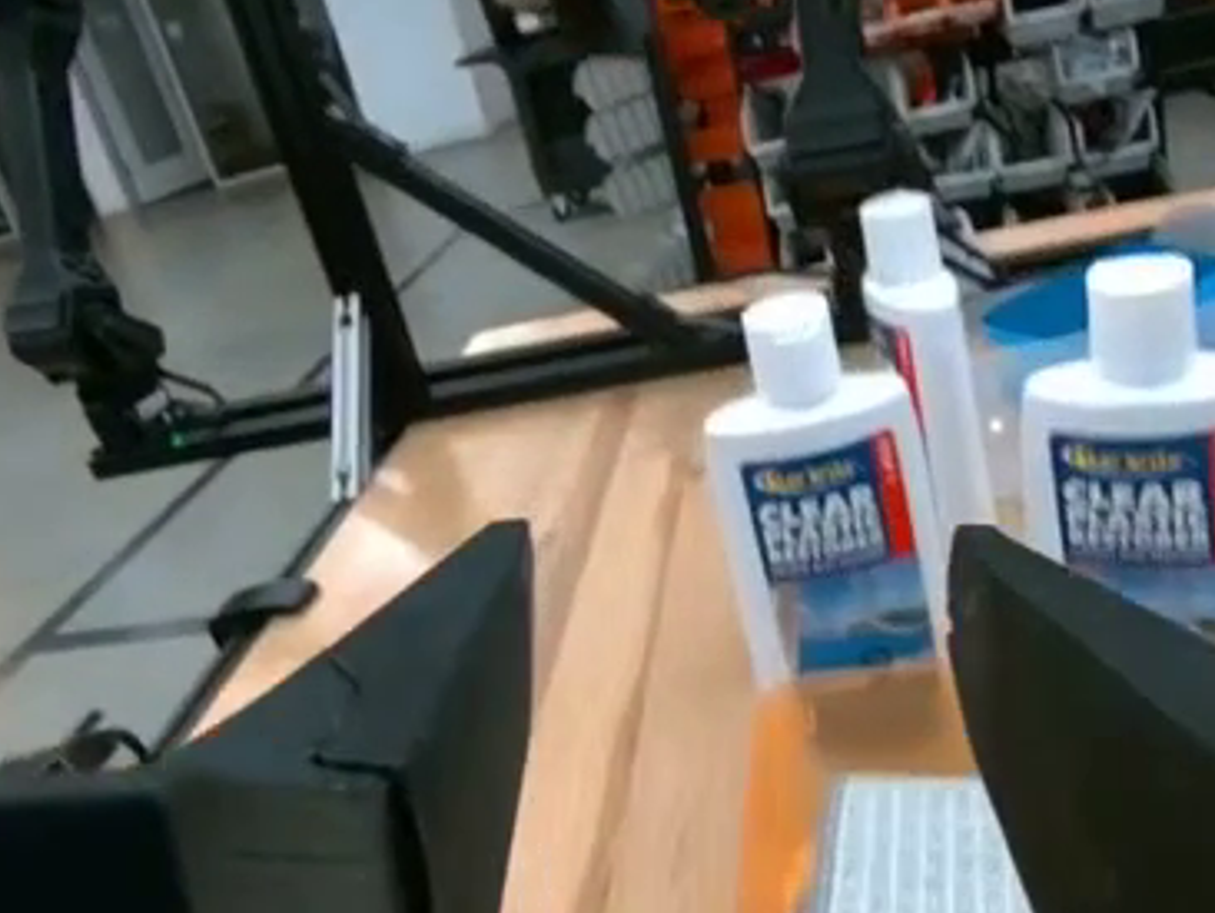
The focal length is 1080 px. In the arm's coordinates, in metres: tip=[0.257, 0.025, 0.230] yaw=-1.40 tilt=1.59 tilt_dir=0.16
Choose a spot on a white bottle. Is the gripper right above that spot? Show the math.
White bottle: pixel (811, 443)
Going straight down, the gripper lands: below the image
Offset right in the image ≈ 0.021 m
Offset up in the image ≈ 0.209 m
Image right, in the arm's axes = (cos(yaw), sin(yaw)) = (cos(-1.40), sin(-1.40)) = (0.170, -0.985)
Image up, in the arm's axes = (-sin(yaw), cos(yaw)) = (0.985, 0.170)
Move = offset right × image right + offset up × image up = 0.021 × (0.170, -0.985) + 0.209 × (0.985, 0.170) = (0.209, 0.015) m
Goal = tip + move = (0.257, 0.025) + (0.209, 0.015) = (0.466, 0.040) m
Length of the move = √(0.209² + 0.015²) = 0.210 m
Lined up (within 0.02 m)? 0.210 ≥ 0.02, so no
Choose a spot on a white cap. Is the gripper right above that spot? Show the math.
White cap: pixel (1143, 283)
Going straight down, the gripper lands: below the image
Offset right in the image ≈ 0.113 m
Offset up in the image ≈ 0.178 m
Image right, in the arm's axes = (cos(yaw), sin(yaw)) = (cos(-1.40), sin(-1.40)) = (0.170, -0.985)
Image up, in the arm's axes = (-sin(yaw), cos(yaw)) = (0.985, 0.170)
Move = offset right × image right + offset up × image up = 0.113 × (0.170, -0.985) + 0.178 × (0.985, 0.170) = (0.195, -0.081) m
Goal = tip + move = (0.257, 0.025) + (0.195, -0.081) = (0.452, -0.056) m
Length of the move = √(0.195² + (-0.081)²) = 0.211 m
Lined up (within 0.02 m)? 0.211 ≥ 0.02, so no
